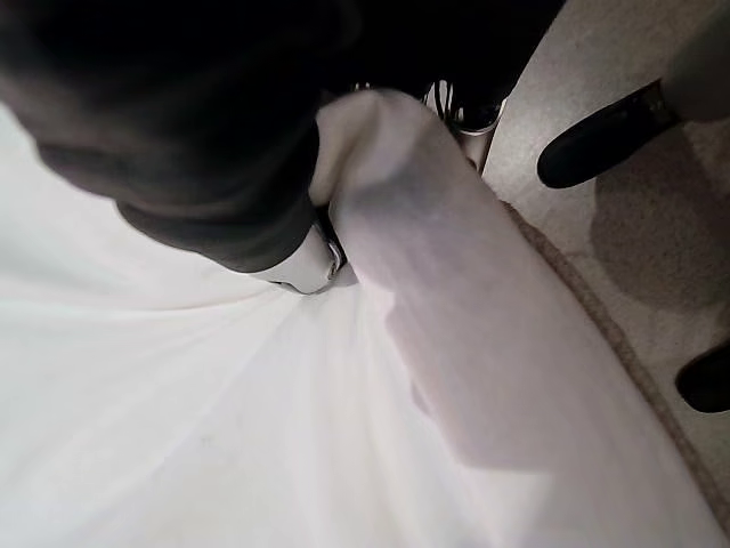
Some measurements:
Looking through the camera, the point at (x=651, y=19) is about 48.8 centimetres away.
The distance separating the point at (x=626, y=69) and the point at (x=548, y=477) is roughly 65.1 centimetres.
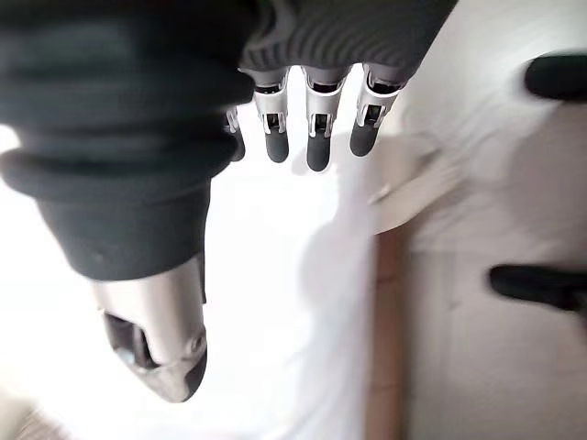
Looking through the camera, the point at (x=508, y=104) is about 51.4 centimetres away.
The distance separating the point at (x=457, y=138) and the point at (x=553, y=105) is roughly 15.1 centimetres.
